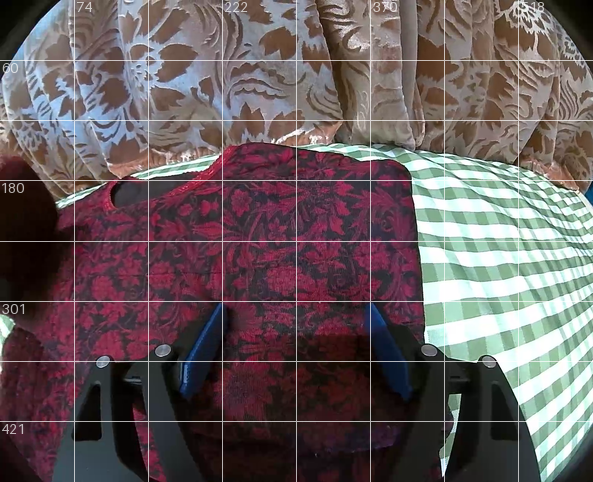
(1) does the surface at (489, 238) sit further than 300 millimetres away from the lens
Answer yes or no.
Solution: No.
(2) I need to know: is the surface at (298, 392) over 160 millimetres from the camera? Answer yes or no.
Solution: No.
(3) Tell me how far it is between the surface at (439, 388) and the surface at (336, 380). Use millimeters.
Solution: 46
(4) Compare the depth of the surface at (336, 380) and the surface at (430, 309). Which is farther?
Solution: surface at (430, 309)
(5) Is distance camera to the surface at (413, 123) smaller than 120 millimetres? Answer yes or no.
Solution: No.
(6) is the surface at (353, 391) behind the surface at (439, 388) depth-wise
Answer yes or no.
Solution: Yes.
